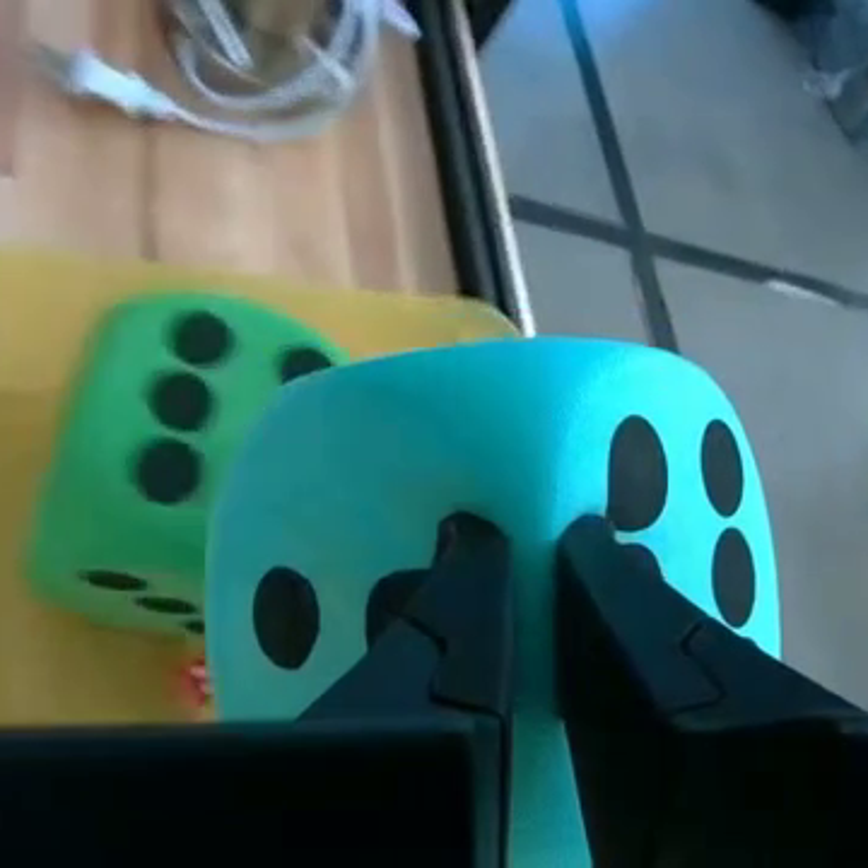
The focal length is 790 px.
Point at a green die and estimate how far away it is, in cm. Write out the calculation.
Pixel: (194, 358)
Opposite edges: (81, 611), (243, 301)
Size in the image = sqrt((243 - 81)^2 + (611 - 301)^2) = 350 px
True size ≈ 9.5 cm
Depth = focal length * true size / size in the image = 790 * 9.5 / 350 = 21.4 cm
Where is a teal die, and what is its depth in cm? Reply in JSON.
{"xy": [536, 432], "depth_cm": 10.1}
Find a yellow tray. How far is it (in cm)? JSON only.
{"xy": [1, 661], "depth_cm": 22.3}
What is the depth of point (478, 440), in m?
0.103
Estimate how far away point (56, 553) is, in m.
0.191
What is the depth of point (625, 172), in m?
2.112
